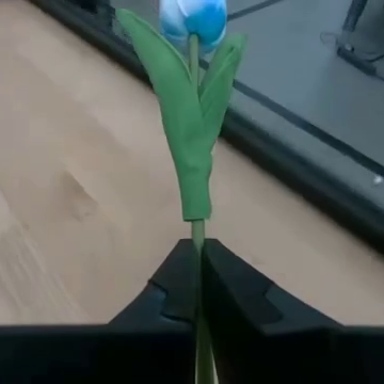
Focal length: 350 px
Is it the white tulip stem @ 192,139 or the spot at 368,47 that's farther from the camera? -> The spot at 368,47.
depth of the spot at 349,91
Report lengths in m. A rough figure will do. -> 1.94 metres.
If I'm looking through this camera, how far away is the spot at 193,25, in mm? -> 135 millimetres.
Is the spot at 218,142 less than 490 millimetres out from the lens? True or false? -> True.
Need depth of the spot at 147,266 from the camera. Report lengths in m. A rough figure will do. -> 0.20 metres.
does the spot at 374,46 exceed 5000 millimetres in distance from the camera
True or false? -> False.
